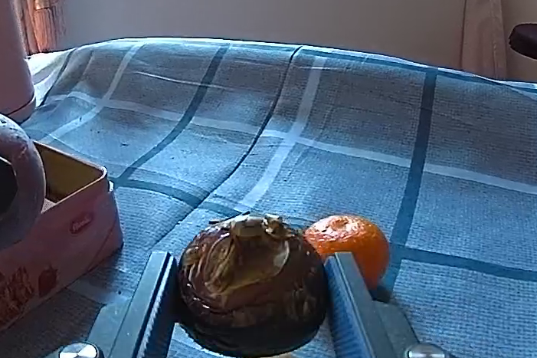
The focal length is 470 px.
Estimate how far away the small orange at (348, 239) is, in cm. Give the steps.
Real size: about 4.2 cm
Edges: (319, 220), (386, 266)
Size in the image = sqrt((386 - 319)^2 + (266 - 220)^2) = 81 px
Distance from the camera = focal length * real size / size in the image = 470 * 4.2 / 81 = 24.4 cm
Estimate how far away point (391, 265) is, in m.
0.254
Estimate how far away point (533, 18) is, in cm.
207.9
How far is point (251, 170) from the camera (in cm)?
35.9
